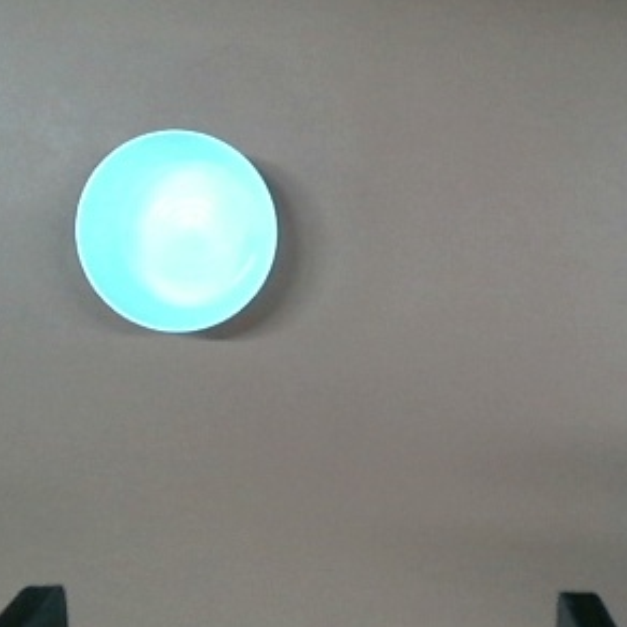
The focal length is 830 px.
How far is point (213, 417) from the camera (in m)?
0.54
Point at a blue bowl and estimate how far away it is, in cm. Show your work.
Pixel: (177, 228)
Edges: (76, 230), (275, 230)
Span in the image = 275 - 76 = 199 px
Actual span ~ 12.0 cm
Depth = focal length * actual span / span in the image = 830 * 12.0 / 199 = 50.1 cm
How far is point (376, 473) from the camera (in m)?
0.54
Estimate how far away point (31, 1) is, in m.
0.53
